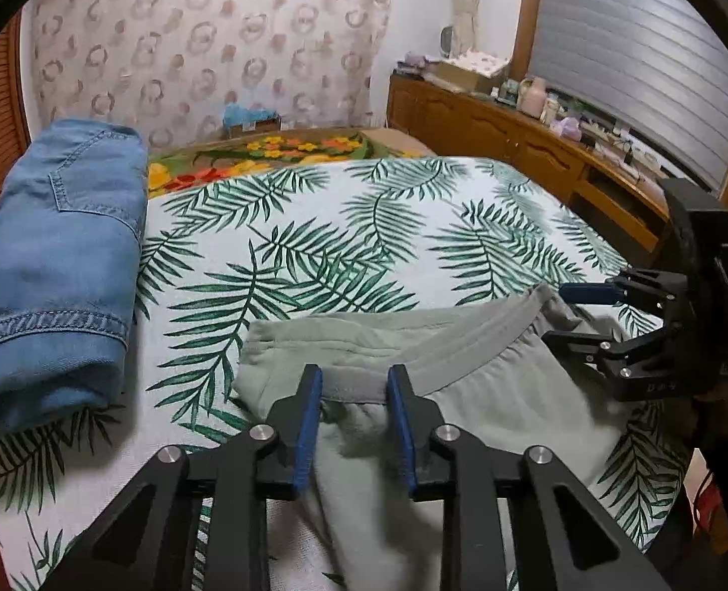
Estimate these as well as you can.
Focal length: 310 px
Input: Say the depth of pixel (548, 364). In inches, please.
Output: 6.6 inches.
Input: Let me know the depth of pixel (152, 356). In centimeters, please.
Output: Around 15.0 centimeters.
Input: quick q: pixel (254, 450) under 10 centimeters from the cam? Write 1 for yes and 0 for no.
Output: 1
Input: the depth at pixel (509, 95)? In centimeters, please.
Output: 143.2 centimeters from the camera.
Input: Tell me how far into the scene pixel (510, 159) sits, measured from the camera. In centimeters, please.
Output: About 131.2 centimeters.
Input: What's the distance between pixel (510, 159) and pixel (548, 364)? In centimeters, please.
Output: Approximately 148.2 centimeters.
